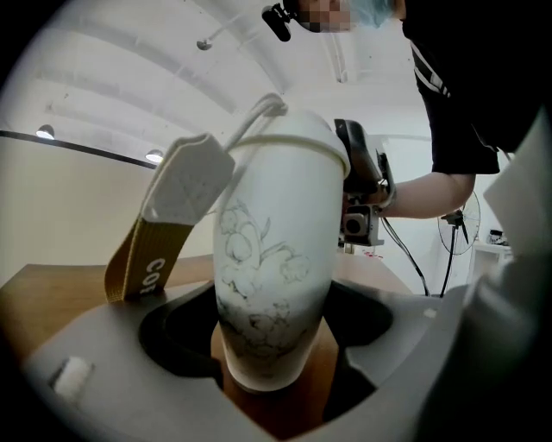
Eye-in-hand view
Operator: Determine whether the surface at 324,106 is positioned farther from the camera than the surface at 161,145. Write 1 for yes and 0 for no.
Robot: 0
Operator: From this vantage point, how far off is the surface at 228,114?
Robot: 277 centimeters.
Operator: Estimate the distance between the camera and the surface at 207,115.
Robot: 263 centimeters.
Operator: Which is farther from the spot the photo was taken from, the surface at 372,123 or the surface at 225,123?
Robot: The surface at 225,123.
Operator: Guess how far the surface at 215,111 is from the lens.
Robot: 259 centimeters.
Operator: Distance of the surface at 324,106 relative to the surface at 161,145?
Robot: 457 centimeters.
